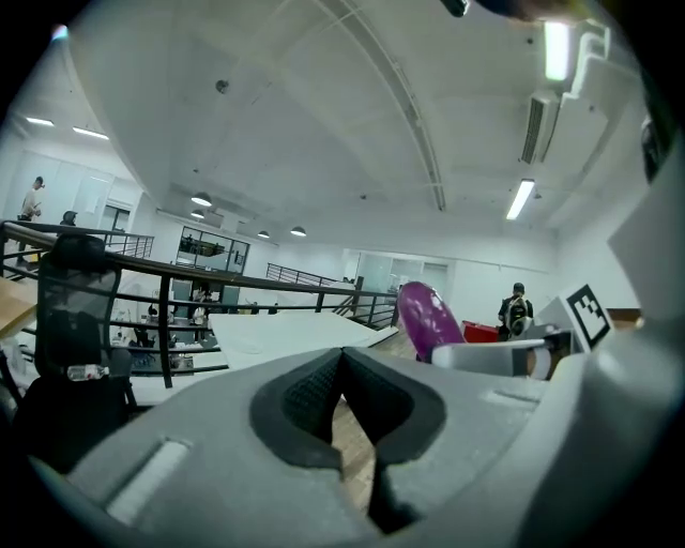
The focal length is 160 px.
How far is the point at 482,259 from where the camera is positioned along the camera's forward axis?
129.90 inches

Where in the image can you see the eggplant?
(428, 320)

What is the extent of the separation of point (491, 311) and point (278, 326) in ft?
15.130

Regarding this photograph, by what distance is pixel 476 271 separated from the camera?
3387 millimetres

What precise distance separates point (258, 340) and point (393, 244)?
449.6 cm

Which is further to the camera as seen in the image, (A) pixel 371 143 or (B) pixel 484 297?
(B) pixel 484 297

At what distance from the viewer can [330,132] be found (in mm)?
2366

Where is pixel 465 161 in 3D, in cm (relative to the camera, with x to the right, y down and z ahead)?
(216.2, -198.0, 211.8)

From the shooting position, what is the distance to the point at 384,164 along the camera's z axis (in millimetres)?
2992

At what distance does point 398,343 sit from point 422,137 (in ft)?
13.484

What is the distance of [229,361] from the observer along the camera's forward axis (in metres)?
0.516

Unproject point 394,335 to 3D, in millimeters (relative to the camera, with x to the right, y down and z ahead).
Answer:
(1350, 1668, 3988)

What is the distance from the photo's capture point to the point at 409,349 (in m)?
3.275

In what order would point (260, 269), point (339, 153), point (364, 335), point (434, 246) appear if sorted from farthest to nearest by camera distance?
point (260, 269) → point (434, 246) → point (339, 153) → point (364, 335)

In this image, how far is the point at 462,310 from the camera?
351.4cm

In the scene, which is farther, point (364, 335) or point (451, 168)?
point (451, 168)

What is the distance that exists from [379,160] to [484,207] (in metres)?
2.918

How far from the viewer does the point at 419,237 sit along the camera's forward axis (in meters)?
4.252
